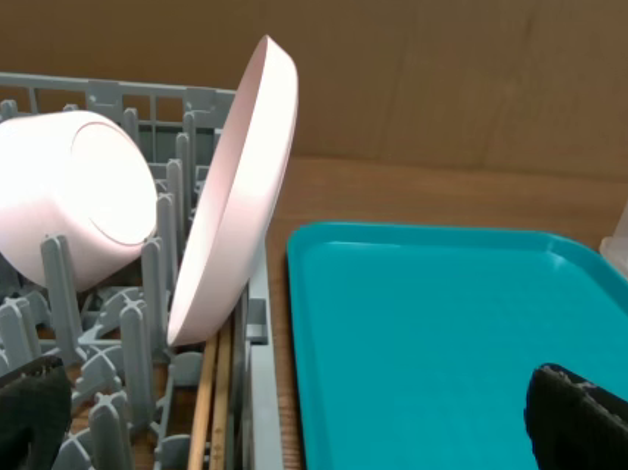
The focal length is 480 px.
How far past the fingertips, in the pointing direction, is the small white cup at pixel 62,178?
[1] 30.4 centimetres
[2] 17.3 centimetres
[2] 17.3 centimetres
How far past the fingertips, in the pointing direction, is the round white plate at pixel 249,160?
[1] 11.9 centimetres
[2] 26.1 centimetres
[1] 11.9 centimetres
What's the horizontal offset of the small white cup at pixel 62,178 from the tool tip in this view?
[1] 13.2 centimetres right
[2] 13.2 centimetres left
[2] 13.2 centimetres left
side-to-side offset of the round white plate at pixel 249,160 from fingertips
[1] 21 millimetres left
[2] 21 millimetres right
[1] 21 millimetres left
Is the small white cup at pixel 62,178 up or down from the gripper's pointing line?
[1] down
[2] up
[1] down
